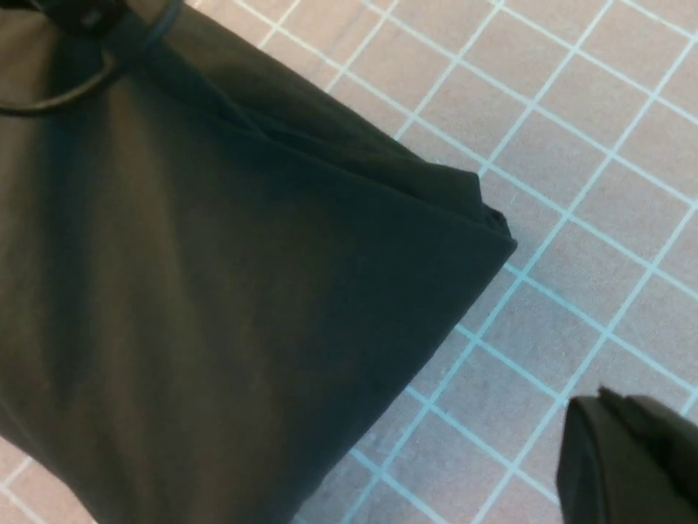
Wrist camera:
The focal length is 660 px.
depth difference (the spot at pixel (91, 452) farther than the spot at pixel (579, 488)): 233 millimetres.
